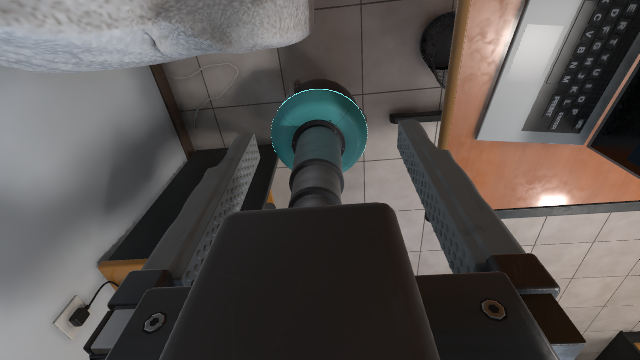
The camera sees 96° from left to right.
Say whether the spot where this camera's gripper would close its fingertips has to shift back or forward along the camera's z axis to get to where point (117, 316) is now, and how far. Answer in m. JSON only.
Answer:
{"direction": "back", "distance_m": 0.096}

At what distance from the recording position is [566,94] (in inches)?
22.81

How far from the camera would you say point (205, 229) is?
0.10 meters

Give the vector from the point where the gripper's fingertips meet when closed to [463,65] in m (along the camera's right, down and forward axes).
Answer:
(0.278, -0.202, 0.399)

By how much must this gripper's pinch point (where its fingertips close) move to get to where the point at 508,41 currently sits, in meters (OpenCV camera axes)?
(0.351, -0.237, 0.374)

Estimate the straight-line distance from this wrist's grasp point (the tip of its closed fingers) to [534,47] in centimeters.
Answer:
58.4

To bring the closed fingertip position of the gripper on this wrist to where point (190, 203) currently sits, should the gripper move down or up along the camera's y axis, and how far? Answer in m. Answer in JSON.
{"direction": "down", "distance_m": 0.032}

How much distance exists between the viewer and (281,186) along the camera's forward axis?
1.64 metres

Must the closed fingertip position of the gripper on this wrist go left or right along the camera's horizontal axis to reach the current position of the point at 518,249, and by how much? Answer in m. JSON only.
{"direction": "right", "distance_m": 0.050}

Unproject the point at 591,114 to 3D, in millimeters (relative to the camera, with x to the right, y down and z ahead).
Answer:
(569, -137, 603)

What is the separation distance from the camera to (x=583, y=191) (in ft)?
2.38

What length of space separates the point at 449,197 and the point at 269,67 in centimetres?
131.6

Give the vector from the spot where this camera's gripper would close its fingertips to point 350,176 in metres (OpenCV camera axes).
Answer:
(0.165, 0.004, 1.428)

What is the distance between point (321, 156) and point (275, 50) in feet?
2.24

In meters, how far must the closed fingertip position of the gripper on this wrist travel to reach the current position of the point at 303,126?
0.85

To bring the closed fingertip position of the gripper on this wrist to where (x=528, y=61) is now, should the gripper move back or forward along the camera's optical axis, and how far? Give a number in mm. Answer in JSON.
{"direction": "forward", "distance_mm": 381}

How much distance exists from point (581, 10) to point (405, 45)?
780mm

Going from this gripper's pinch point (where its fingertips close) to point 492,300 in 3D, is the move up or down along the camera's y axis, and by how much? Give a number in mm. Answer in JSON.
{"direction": "down", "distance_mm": 47}

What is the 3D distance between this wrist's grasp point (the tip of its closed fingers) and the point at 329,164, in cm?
62.6

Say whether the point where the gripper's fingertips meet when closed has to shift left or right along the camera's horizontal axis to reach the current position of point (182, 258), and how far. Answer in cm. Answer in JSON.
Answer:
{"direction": "left", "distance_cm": 4.6}
